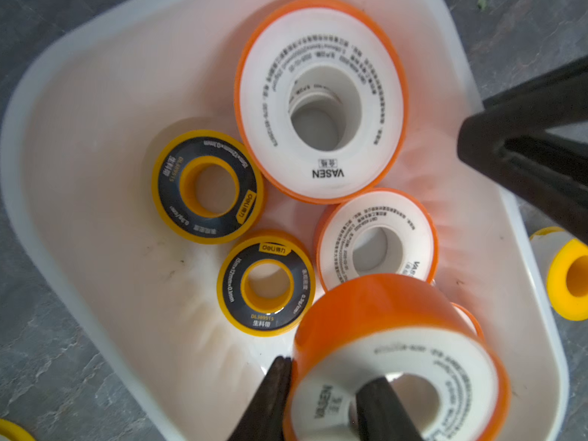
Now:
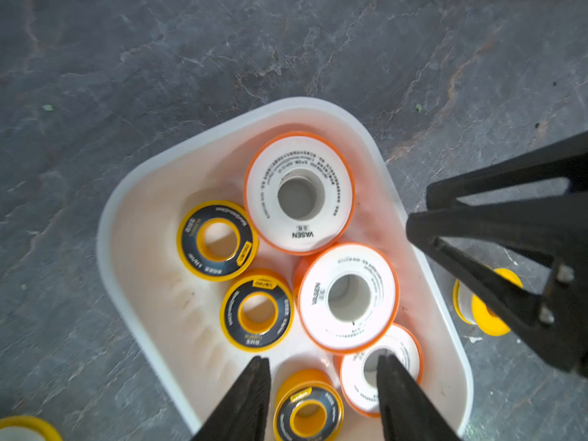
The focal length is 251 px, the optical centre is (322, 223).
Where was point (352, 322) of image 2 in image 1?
hidden
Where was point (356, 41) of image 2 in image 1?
out of view
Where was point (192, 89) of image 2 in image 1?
out of view
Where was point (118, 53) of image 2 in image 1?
out of view
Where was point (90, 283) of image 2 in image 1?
hidden
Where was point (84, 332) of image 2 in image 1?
[47, 320]
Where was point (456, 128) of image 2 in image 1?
[534, 35]
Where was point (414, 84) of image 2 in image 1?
out of view
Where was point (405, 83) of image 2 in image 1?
out of view
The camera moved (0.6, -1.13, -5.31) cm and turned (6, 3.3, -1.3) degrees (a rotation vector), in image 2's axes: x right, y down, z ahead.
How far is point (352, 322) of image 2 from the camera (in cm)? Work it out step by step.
In image 1: hidden, so can't triangulate
Depth ~ 16.9 cm
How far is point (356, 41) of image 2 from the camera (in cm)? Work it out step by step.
In image 1: out of view, so can't triangulate
Depth ~ 21.7 cm
